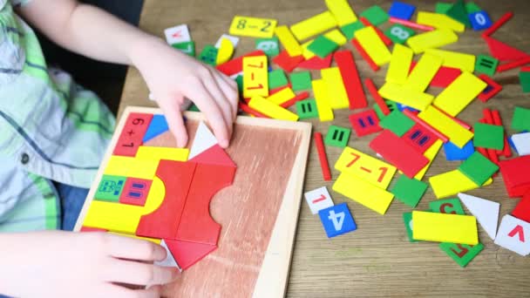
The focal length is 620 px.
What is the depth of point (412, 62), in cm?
65.5
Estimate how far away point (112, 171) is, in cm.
60.1
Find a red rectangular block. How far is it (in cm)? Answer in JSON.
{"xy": [398, 152], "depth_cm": 58.9}
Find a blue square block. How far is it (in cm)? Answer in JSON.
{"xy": [336, 220], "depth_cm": 55.3}
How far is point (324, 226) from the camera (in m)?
0.552
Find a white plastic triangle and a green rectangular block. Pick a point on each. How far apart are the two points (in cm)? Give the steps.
White plastic triangle: at (483, 212), depth ~ 54.9 cm
Green rectangular block: at (478, 168), depth ~ 57.3 cm
Difference in the image plane ~ 3.8 cm
Depth difference = 57.3 - 54.9 = 2.4 cm
Straight-line distance = sqrt(difference in the image plane**2 + depth difference**2) = sqrt(3.8**2 + 2.4**2) = 4.5 cm
